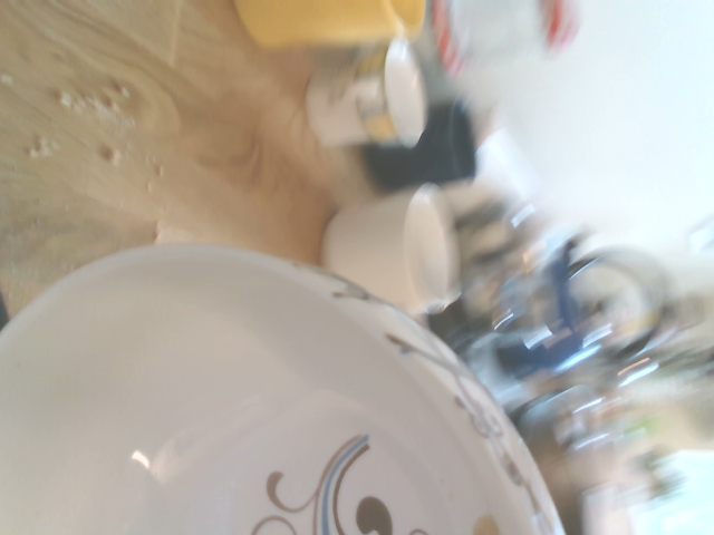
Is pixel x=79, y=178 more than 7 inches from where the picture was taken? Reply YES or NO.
YES

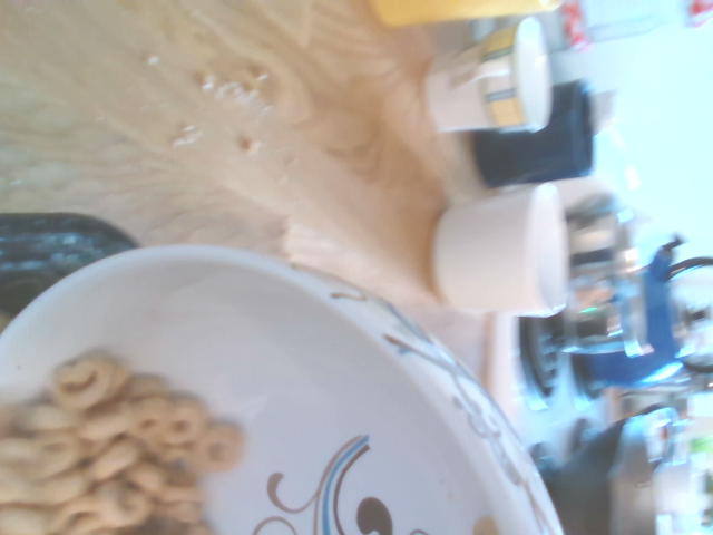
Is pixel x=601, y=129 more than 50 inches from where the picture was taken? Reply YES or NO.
NO

